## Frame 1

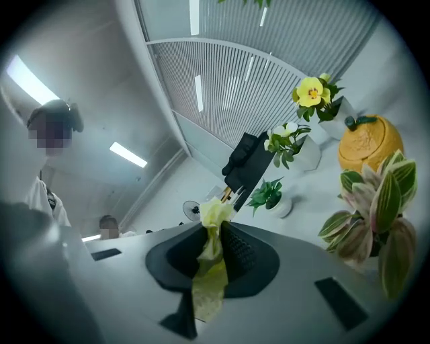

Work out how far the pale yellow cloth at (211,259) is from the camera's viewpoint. About 0.09 meters
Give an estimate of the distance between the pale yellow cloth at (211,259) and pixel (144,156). About 3.30 meters
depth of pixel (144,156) About 2.63 meters
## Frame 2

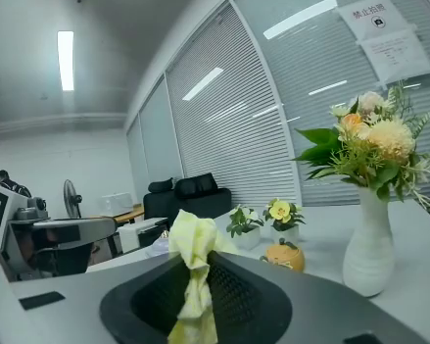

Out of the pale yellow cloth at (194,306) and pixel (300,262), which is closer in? The pale yellow cloth at (194,306)
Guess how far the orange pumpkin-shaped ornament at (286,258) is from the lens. About 0.28 meters
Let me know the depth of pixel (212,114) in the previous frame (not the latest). About 1.08 meters
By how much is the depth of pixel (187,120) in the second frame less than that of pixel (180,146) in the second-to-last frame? 2.14 meters
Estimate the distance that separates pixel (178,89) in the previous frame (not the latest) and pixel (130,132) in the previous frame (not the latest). About 1.70 meters
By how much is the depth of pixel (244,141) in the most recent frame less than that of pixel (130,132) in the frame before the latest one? 0.87 meters
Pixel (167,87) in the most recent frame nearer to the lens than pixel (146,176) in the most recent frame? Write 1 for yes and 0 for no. 1
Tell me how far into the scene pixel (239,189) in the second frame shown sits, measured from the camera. About 1.08 meters
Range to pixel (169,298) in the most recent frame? About 0.07 meters
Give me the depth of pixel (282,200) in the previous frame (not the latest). About 0.19 meters
